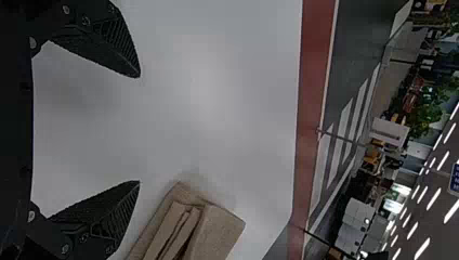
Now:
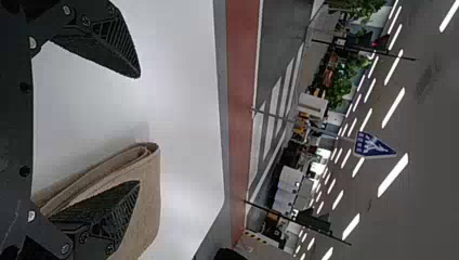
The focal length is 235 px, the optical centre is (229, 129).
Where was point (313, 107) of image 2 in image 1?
[390, 135]
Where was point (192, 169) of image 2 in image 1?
[264, 168]
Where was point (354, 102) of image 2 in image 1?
[446, 132]
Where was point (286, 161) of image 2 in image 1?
[354, 193]
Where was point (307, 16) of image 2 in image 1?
[386, 34]
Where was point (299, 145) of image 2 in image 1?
[370, 177]
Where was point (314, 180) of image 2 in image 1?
[388, 220]
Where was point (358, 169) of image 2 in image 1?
[453, 214]
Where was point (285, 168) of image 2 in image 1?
[352, 200]
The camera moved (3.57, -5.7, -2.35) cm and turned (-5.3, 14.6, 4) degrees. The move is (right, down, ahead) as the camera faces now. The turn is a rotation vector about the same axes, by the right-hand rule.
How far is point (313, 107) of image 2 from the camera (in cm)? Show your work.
Same point in image 1: (390, 135)
Lens distortion: small
Corrected for the turn = (390, 135) rotated by (5.3, -14.6, -4) degrees = (313, 106)
Shift in y = 106 − 107 = -1 px, too small to triangulate
Depth ≈ 714.6 cm
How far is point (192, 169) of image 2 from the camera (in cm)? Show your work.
Same point in image 1: (264, 168)
Lens distortion: small
Corrected for the turn = (264, 168) rotated by (5.3, -14.6, -4) degrees = (206, 145)
Shift in y = 145 − 169 = -24 px
Pixels from centre = 145 − 129 = 16 px
Depth = (focal length × move down − pixels from centre × move ahead) ÷ shift = (235 × (-5.7) − 16 × (-2.35)) ÷ (-24) = (-1339.5 − (-37.6)) ÷ (-24) = -1301.9 ÷ (-24) = 54.2 cm
